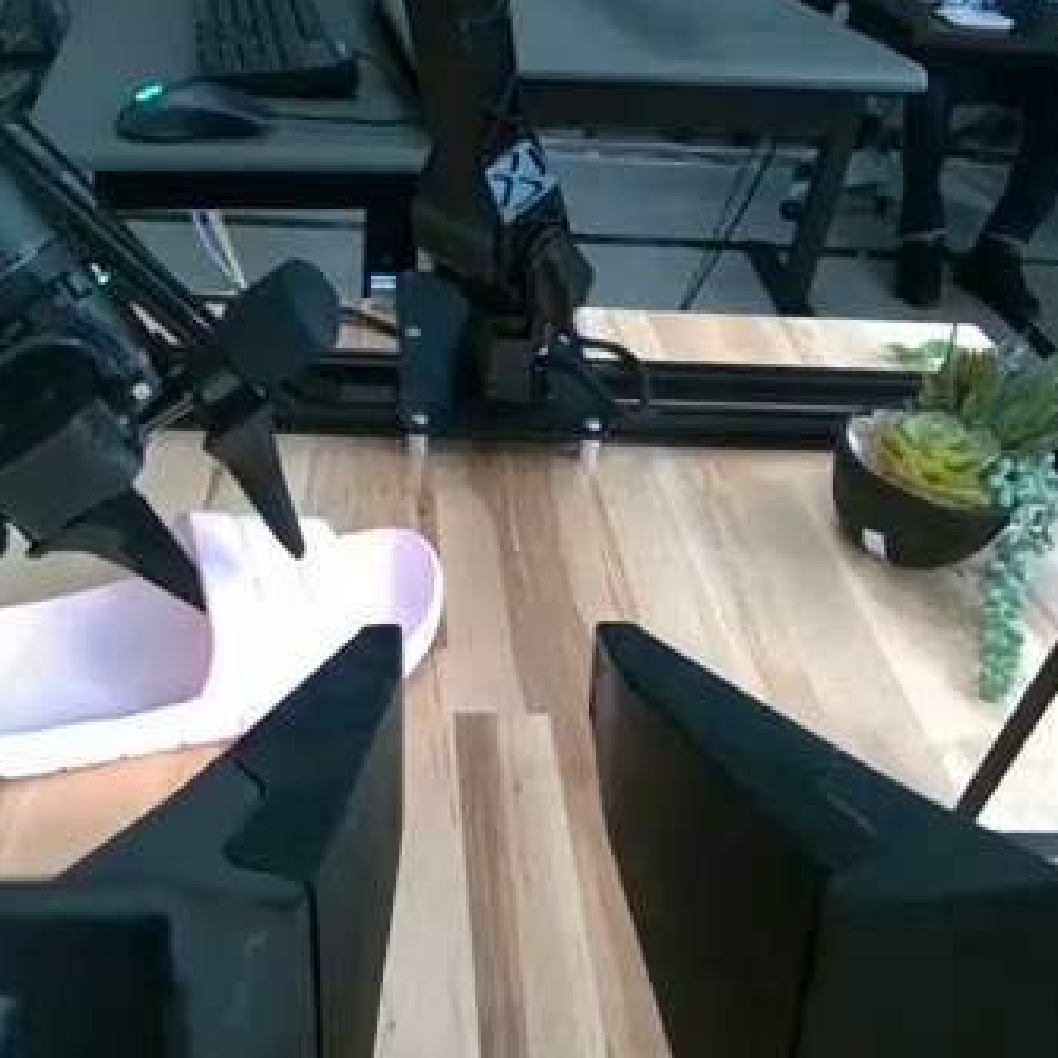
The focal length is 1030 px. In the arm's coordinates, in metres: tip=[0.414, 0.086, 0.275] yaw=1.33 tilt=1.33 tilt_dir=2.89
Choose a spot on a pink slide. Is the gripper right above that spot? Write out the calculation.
Pink slide: at (96, 676)
Spot straight below the gripper: below the picture
Gap right in the picture ~ -0.142 m
Gap up in the picture ~ 0.250 m
Picture right, in the arm's axes = (cos(yaw), sin(yaw)) = (cos(1.33), sin(1.33)) = (0.238, 0.971)
Picture up, in the arm's axes = (-sin(yaw), cos(yaw)) = (-0.971, 0.238)
Move = gap right * picture right + gap up * picture up = -0.142 * (0.238, 0.971) + 0.250 * (-0.971, 0.238) = (-0.277, -0.078) m
Goal = tip + move = (0.414, 0.086) + (-0.277, -0.078) = (0.137, 0.008) m
Distance to move = sqrt((-0.277)**2 + (-0.078)**2) = 0.288 m
Lined up (within 0.02 m)? 0.288 >= 0.02, so no
